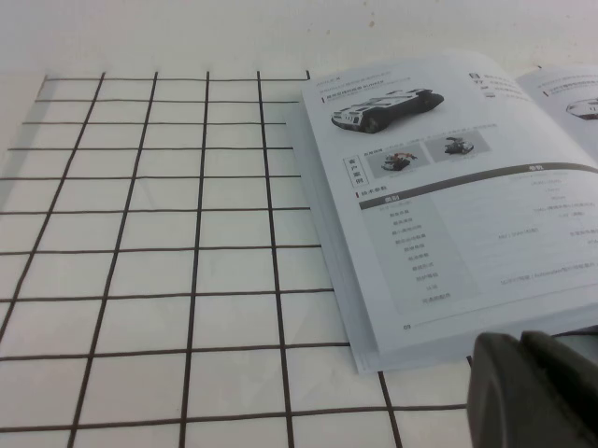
camera to the point at x=132, y=134 distance pls
No need to be exact. Spell it out. Four hundred fifty-two millimetres
Does the gap between the lens and the point at x=532, y=176 exceed 900 millimetres? No
For this image, is the point at x=88, y=309 less than 600 millimetres away from the camera? Yes
I'm checking: the point at x=211, y=305 further than 510 millimetres from the camera? No
Could you estimate how far the point at x=37, y=380 is from the camera? No need to be exact. Spell it out. Two hundred seventy-six millimetres
